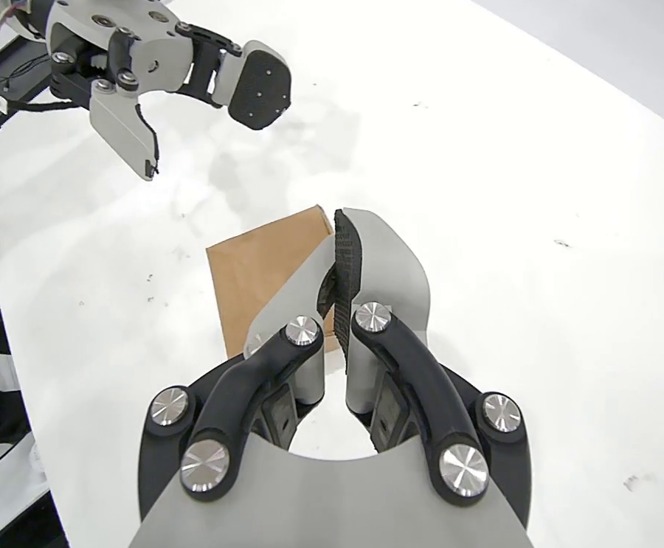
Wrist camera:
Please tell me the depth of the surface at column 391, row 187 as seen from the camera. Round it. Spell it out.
Twelve inches.
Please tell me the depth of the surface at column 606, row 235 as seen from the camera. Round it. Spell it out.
Ten inches.
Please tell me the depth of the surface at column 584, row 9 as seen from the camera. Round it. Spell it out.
Forty inches.
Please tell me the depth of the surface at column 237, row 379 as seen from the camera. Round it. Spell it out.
Three inches.
